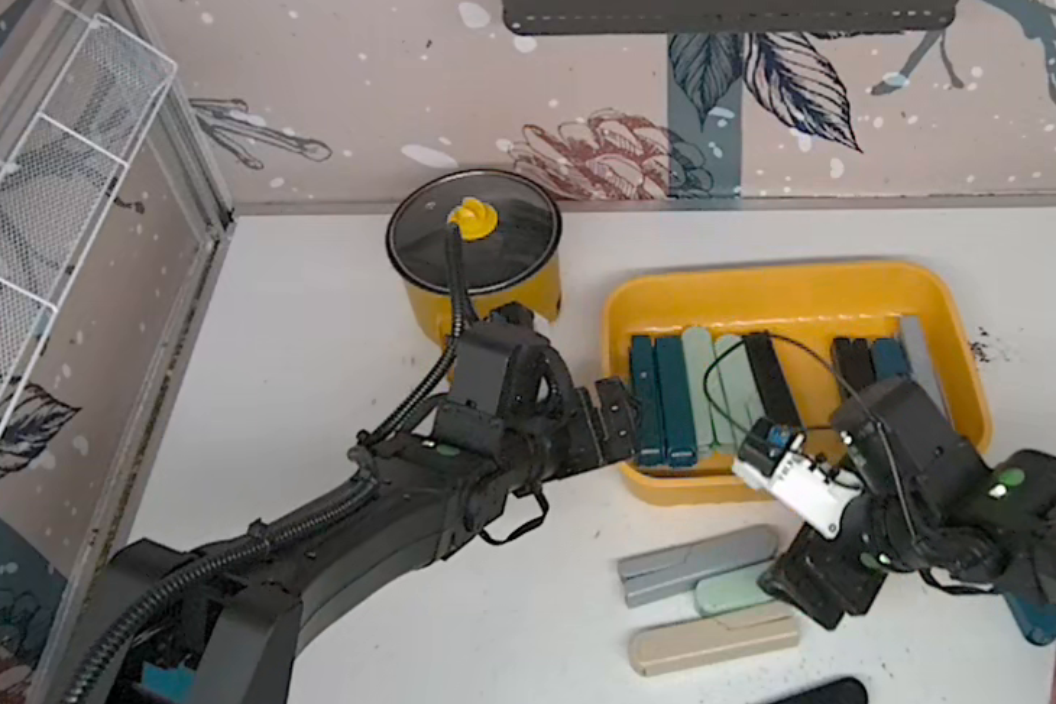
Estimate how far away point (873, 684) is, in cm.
87.1
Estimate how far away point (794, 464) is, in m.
0.755
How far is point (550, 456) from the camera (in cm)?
80.4
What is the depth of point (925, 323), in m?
1.079
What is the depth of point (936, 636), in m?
0.903
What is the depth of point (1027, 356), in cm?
109.9
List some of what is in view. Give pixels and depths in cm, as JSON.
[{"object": "dark teal pliers bottom", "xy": [673, 359], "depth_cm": 106.4}, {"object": "dark teal pliers upright", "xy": [648, 352], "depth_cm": 106.9}, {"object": "beige pruning pliers", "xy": [661, 646], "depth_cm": 88.8}]
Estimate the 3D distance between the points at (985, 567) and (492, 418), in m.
0.331
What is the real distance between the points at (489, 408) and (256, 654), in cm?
28.0
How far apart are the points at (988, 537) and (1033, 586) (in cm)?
3.6
